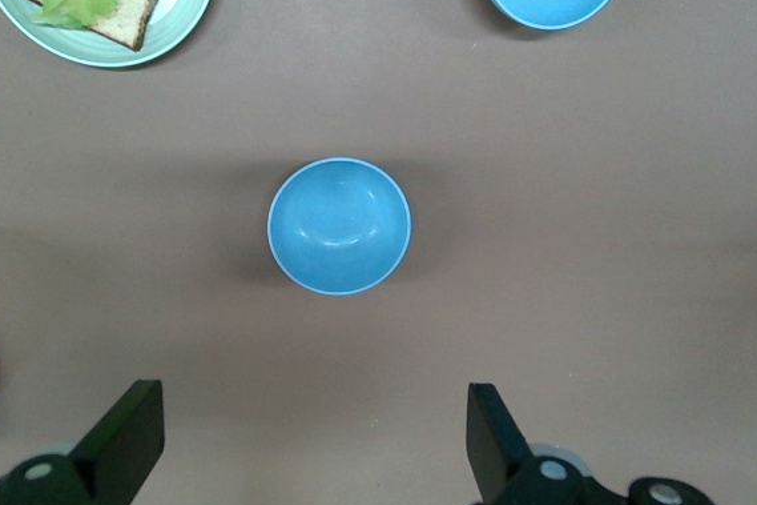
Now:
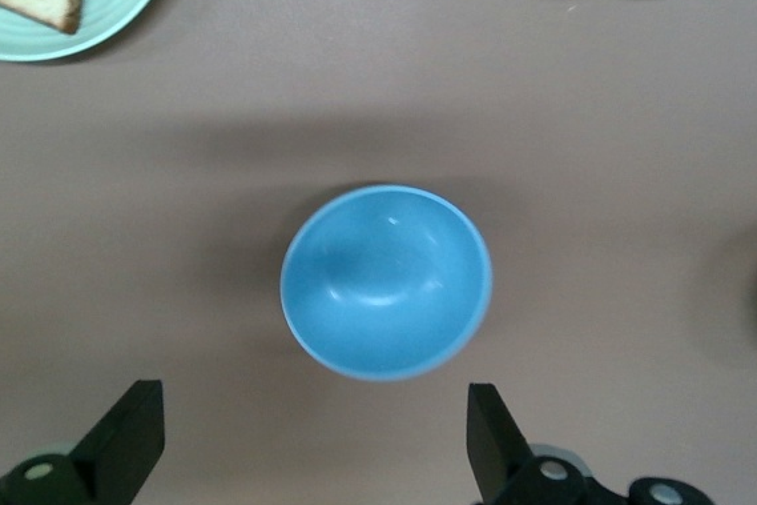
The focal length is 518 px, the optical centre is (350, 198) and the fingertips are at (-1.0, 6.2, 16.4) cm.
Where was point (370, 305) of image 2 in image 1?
[332, 246]
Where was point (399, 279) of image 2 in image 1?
[351, 228]
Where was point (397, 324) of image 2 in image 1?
[349, 260]
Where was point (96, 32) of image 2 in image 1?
[153, 50]
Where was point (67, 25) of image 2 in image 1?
[135, 45]
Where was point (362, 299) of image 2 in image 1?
[326, 242]
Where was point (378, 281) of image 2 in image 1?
[336, 230]
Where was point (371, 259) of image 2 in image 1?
[331, 213]
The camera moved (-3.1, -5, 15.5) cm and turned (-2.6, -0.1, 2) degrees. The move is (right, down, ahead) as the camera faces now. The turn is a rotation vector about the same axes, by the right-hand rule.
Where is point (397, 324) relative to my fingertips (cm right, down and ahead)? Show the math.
Same point in image 1: (349, 260)
Lens distortion: small
Corrected for the turn = (349, 260) rotated by (2.6, 0.1, -2) degrees = (352, 236)
Shift in y = 236 - 324 = -88 px
Pixels from centre = 236 - 198 = 38 px
Depth = (focal length * move down - pixels from centre * move ahead) / shift = (518 * (-5) - 38 * 15.5) / (-88) = (-2590 - 589) / (-88) = -3179 / (-88) = 36.1 cm
Right of the camera = (x - centre x) * depth / focal length = (397 - 350) * 36.1 / 518 = 3.3 cm
Down from the camera = (y - centre y) * depth / focal length = (324 - 198) * 36.1 / 518 = 8.8 cm
From the fingertips = (right, down, depth) - fingertips = (3.3, 8.8, 36.1) - (-1.0, 6.2, 16.4) = (4.3, 2.6, 19.7) cm
If I closed now, would that point be between the fingertips? no
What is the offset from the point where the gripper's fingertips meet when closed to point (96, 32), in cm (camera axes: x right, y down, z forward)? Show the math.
Same point in image 1: (153, 50)
Lens distortion: small
Corrected for the turn = (153, 50) rotated by (2.6, 0.1, -2) degrees = (146, 31)
Shift in x = 146 - 96 = 50 px
Pixels from centre = 146 - 350 = -204 px
Depth = (focal length * move right - pixels from centre * move ahead) / shift = (518 * (-3.1) - (-204) * 15.5) / 50 = (-1605.8 - (-3162)) / 50 = 1556.2 / 50 = 31.1 cm
Right of the camera: about -15.4 cm
Down from the camera: about -10.1 cm
From the fingertips = (right, down, depth) - fingertips = (-15.4, -10.1, 31.1) - (-1.0, 6.2, 16.4) = (-14.4, -16.3, 14.7) cm
If I closed now, would that point be between the fingertips? no
